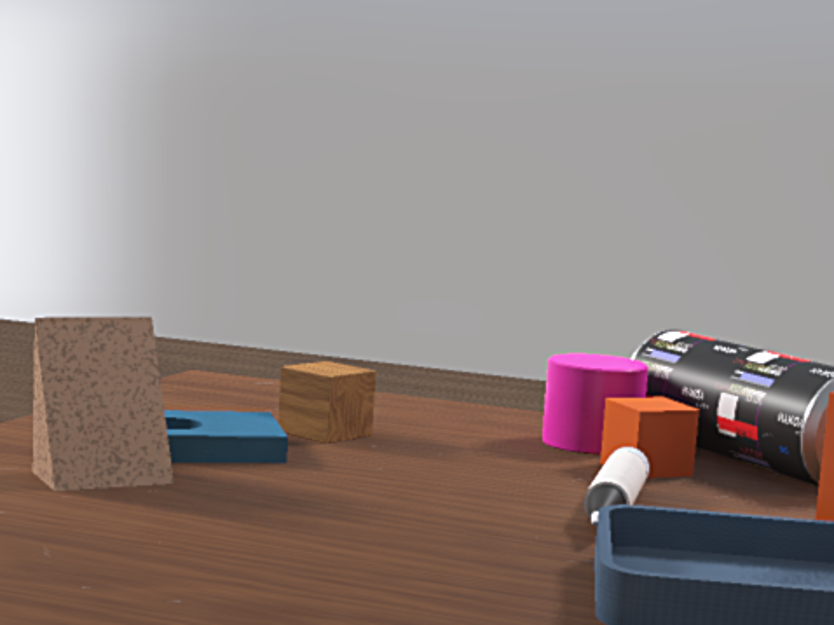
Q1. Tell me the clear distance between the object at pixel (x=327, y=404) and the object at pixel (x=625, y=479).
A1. 128 mm

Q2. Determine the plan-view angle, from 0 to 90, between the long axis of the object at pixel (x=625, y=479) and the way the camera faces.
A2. 14°

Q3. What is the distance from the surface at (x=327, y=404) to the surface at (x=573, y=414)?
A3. 115 mm

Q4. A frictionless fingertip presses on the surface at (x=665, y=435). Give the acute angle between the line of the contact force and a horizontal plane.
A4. 0°

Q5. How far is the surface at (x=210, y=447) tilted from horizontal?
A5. 90°

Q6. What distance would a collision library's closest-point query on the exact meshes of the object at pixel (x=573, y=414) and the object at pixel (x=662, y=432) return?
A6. 15 mm

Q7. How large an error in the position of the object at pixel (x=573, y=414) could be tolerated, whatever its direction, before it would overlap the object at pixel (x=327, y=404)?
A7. 82 mm

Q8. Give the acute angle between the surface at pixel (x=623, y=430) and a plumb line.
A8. 0°

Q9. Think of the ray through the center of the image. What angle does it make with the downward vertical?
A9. 83°

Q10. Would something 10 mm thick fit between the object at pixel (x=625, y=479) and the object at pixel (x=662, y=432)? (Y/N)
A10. Y

